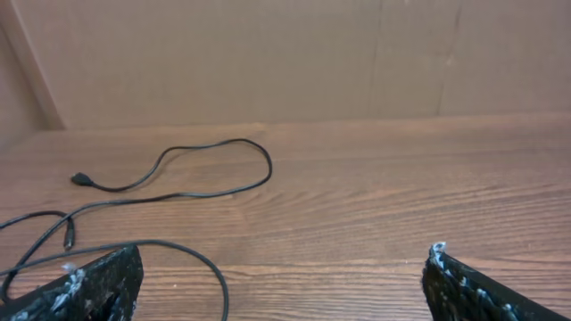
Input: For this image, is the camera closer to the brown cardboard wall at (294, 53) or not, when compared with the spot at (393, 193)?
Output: No.
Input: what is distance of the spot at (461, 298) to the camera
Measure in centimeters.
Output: Roughly 7.6cm.
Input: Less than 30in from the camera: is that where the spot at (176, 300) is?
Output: Yes.
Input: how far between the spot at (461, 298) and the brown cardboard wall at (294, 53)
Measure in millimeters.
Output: Roughly 543mm.
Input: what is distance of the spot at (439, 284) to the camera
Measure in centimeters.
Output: Roughly 8.6cm.
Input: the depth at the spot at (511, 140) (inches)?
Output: Roughly 19.9in.
